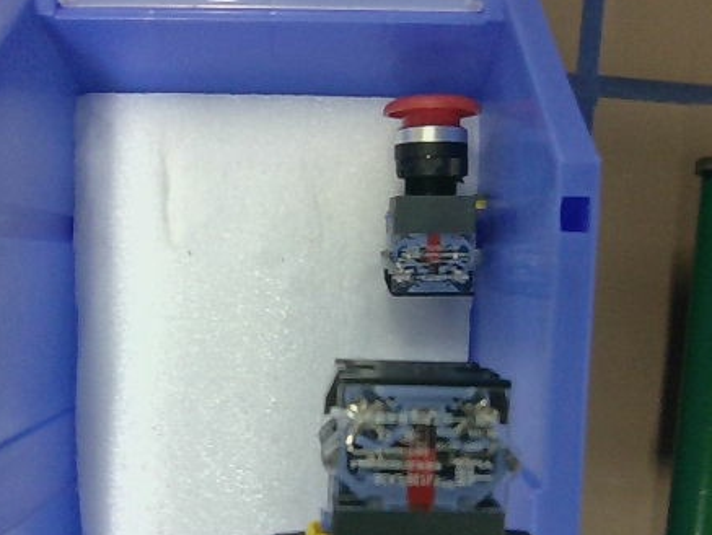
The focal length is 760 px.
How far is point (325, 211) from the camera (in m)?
0.324
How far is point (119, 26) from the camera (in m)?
0.290
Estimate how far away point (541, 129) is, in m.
0.236
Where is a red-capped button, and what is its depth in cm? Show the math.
Location: (419, 110)
Edge pixels: (385, 113), (479, 107)
Span in pixels = √((479 - 385)² + (113 - 107)²) = 94 px
True span ≈ 3.8 cm
Distance from the camera = focal length × true span / span in pixels = 760 × 3.8 / 94 = 30.7 cm
